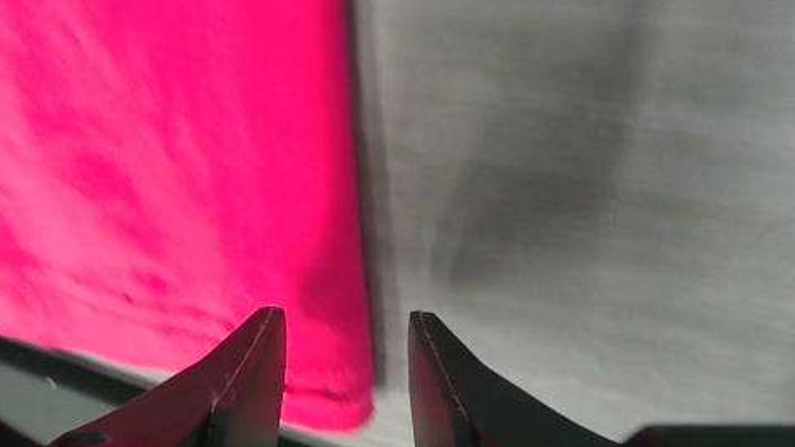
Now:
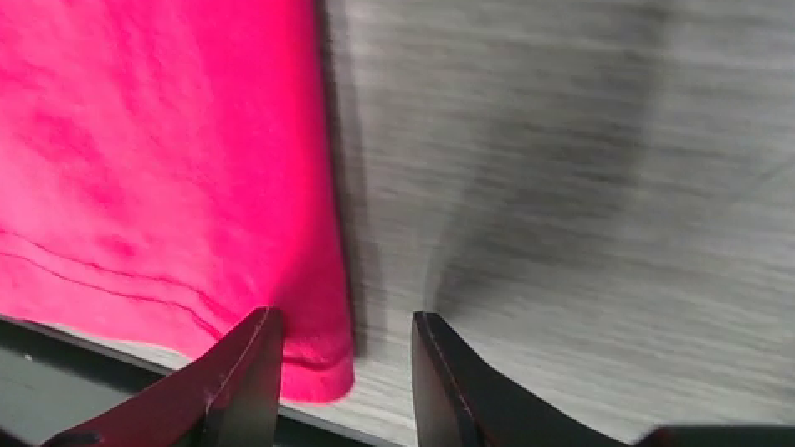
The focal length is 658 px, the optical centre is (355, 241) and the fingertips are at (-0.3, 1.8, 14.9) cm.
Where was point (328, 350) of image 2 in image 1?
[350, 380]
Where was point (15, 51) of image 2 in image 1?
[64, 100]
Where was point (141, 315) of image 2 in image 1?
[170, 346]
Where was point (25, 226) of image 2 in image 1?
[62, 260]
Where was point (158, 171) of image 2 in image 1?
[193, 213]
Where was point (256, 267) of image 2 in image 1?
[282, 300]
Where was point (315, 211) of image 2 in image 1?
[341, 250]
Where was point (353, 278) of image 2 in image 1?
[376, 314]
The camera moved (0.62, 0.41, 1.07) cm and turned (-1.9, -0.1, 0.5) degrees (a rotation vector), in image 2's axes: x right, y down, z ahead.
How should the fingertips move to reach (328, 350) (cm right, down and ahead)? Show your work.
Same point in image 1: (350, 380)
Lens distortion: small
With the camera's turn undone = (350, 380) rotated by (1.9, 0.1, -0.5) degrees = (352, 357)
Parallax in x = 352 − 328 = 24 px
Pixels from centre = 352 − 355 = -3 px
Depth = (focal length × move right − pixels from centre × move ahead) ÷ parallax = (658 × 0.62 − (-3) × 1.07) ÷ 24 = (407.96 − (-3.21)) ÷ 24 = 411.17 ÷ 24 = 17.1 cm
Right of the camera = (x − centre x) × depth ÷ focal length = (328 − 355) × 17.1 ÷ 658 = -0.7 cm
Down from the camera = (y − centre y) × depth ÷ focal length = (350 − 241) × 17.1 ÷ 658 = 2.8 cm
From the fingertips = (right, down, depth) − fingertips = (-0.7, 2.8, 17.1) − (-0.3, 1.8, 14.9) = (-0.4, 1.0, 2.2) cm
Would the fingertips close on that exact spot? no
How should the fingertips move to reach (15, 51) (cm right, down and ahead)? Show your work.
Same point in image 1: (64, 100)
Lens distortion: small
With the camera's turn undone = (64, 100) rotated by (1.9, 0.1, -0.5) degrees = (62, 80)
Parallax in x = 62 − 15 = 47 px
Pixels from centre = 62 − 355 = -293 px
Depth = (focal length × move right − pixels from centre × move ahead) ÷ parallax = (658 × 0.62 − (-293) × 1.07) ÷ 47 = (407.96 − (-313.51)) ÷ 47 = 721.47 ÷ 47 = 15.4 cm
Right of the camera = (x − centre x) × depth ÷ focal length = (15 − 355) × 15.4 ÷ 658 = -8.0 cm
Down from the camera = (y − centre y) × depth ÷ focal length = (51 − 241) × 15.4 ÷ 658 = -4.4 cm
From the fingertips = (right, down, depth) − fingertips = (-8.0, -4.4, 15.4) − (-0.3, 1.8, 14.9) = (-7.7, -6.2, 0.5) cm
Would the fingertips close on that exact spot? no
